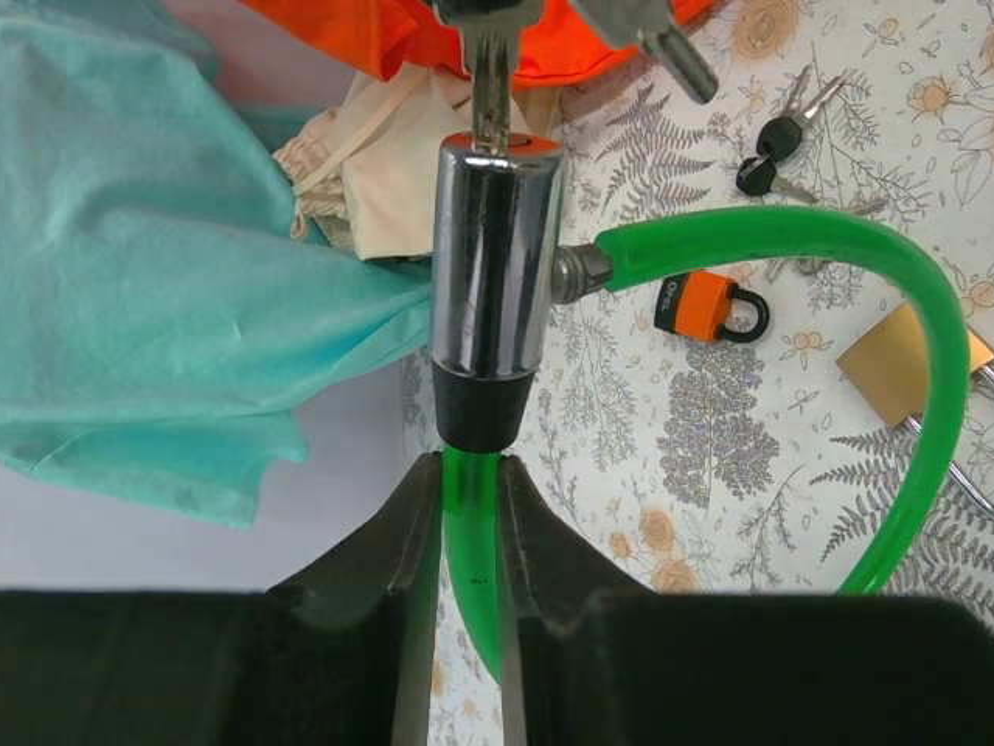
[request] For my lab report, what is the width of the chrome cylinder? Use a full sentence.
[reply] To grasp the chrome cylinder, the gripper must open about 0.020 m.
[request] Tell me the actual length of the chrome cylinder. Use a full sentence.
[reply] Along its longest axis, the chrome cylinder measures 0.039 m.
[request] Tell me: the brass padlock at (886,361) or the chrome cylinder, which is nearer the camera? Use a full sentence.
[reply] Comparing how far the brass padlock at (886,361) and the chrome cylinder are from the camera, the nearer is the chrome cylinder.
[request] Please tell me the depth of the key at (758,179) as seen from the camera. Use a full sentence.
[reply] The range from the camera to the key at (758,179) is 0.398 m.
